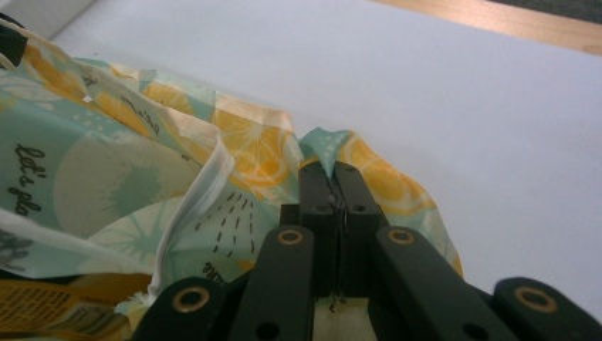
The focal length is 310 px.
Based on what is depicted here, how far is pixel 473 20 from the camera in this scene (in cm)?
24.7

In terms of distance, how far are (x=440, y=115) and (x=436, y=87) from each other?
22 mm

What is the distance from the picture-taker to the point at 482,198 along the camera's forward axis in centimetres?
16.5

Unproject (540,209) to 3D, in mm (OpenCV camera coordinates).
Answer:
(126, 21, 161)

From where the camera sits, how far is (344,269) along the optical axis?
7.9 centimetres

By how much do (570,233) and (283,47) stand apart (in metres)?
0.20

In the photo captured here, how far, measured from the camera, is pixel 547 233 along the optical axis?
15.5 cm

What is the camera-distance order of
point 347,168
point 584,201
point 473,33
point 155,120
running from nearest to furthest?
1. point 347,168
2. point 155,120
3. point 584,201
4. point 473,33

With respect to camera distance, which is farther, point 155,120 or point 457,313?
point 155,120

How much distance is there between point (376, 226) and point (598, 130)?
186 mm

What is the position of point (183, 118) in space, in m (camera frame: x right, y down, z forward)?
(-0.055, -0.024, 0.146)

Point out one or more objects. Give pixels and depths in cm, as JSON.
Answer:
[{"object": "cloth", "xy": [323, 147], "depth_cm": 13.3}]

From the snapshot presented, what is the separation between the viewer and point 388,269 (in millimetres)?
63

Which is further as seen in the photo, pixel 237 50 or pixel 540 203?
pixel 237 50

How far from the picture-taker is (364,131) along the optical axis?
0.616 feet

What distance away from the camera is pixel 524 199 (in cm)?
16.3

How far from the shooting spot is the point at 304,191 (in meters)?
0.09

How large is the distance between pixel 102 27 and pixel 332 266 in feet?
0.91
